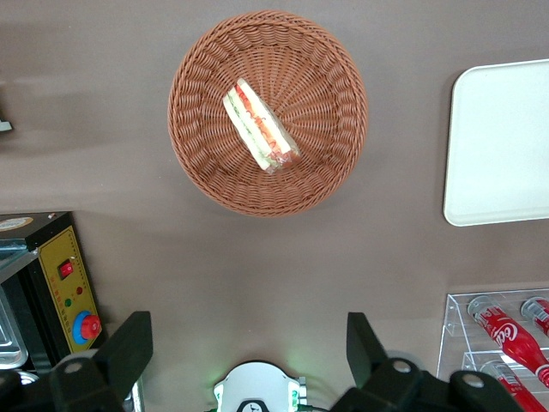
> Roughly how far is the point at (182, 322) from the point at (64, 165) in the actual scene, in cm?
Around 36.6 cm, point to point.
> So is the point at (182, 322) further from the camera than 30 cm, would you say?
yes
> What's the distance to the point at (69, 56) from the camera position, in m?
0.504 m from the camera.
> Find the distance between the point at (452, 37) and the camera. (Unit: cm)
Depth: 49.7 cm.
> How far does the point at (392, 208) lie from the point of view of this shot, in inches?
Maybe 23.3 in.
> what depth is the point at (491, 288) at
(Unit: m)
Depth: 0.650 m.
